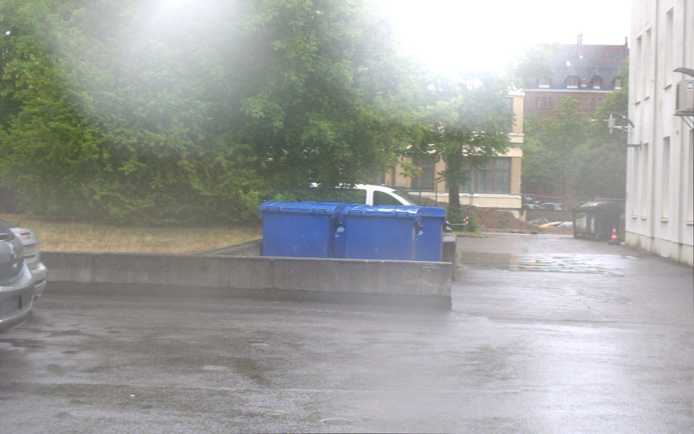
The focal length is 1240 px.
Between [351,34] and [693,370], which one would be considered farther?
[351,34]

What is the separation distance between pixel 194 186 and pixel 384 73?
4.54m

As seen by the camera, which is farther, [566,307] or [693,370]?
[566,307]

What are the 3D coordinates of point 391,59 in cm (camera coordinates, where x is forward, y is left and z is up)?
(2530, -95, 311)

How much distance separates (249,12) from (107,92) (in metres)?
3.15

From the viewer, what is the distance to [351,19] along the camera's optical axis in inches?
972

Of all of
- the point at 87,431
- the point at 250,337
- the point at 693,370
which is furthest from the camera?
the point at 250,337

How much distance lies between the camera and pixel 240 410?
900 cm

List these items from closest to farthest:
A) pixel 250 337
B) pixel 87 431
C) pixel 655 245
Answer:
pixel 87 431
pixel 250 337
pixel 655 245

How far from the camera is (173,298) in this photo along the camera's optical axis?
50.0 feet

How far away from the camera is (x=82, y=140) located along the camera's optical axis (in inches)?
949

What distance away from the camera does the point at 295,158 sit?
2679 centimetres

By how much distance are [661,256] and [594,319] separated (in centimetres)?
1936

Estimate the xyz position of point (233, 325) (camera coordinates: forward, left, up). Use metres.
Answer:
(13.77, 1.24, -1.25)

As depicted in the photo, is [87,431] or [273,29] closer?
[87,431]

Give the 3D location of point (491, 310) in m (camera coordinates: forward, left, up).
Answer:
(16.52, -1.95, -1.29)

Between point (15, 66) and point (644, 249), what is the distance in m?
20.7

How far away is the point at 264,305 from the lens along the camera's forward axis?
583 inches

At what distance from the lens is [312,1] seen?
891 inches

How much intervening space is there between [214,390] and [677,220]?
2565cm

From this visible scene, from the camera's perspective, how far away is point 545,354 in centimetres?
1198

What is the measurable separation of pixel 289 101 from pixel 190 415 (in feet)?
51.5

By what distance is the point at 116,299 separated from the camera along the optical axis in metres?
15.1
